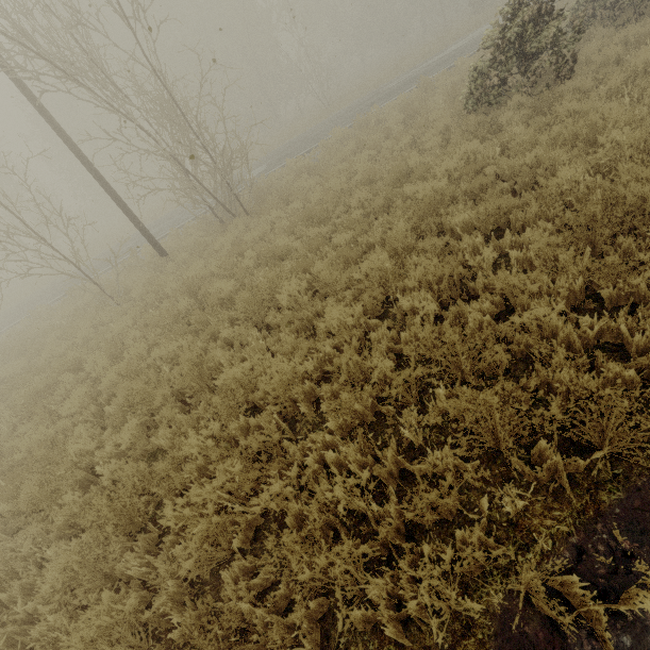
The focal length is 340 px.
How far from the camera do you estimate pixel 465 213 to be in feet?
18.6

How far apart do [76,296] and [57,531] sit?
45.8 ft

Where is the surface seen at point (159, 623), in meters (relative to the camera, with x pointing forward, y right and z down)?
(3.27, -1.57, 2.83)

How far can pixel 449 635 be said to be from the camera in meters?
2.42

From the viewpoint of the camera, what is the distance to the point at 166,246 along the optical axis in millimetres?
14871

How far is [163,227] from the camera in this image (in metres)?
19.5

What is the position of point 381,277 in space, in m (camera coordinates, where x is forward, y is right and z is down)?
(5.55, 0.92, -0.79)

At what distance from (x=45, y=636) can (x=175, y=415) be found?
2581 mm

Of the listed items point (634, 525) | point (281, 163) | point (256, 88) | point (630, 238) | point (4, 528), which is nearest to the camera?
point (634, 525)

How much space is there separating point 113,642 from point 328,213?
8197 mm

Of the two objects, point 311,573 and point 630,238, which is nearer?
point 311,573

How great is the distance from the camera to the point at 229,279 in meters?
8.17

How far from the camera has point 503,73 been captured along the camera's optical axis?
8891mm

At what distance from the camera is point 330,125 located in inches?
766

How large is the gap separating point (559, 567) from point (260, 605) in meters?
2.39

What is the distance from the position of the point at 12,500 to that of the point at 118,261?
50.2ft

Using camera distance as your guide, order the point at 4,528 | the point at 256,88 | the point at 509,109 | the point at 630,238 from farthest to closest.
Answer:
the point at 256,88 > the point at 509,109 > the point at 4,528 > the point at 630,238

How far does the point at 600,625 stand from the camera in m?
2.02

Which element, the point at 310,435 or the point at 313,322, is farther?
the point at 313,322

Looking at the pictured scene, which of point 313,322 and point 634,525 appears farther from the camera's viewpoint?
point 313,322

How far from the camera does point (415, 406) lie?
374 cm

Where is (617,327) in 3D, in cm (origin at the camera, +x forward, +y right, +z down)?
(326, 281, 2)
